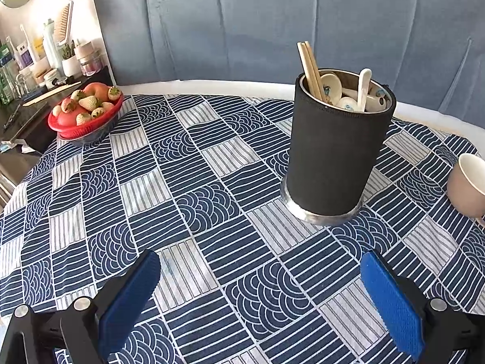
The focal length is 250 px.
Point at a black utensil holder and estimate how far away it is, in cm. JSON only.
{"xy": [335, 157], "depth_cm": 23.6}
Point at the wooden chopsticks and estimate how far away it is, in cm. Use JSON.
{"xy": [310, 69], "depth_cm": 24.5}
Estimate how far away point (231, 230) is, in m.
0.305
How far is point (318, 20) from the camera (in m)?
0.428
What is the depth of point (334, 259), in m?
0.276
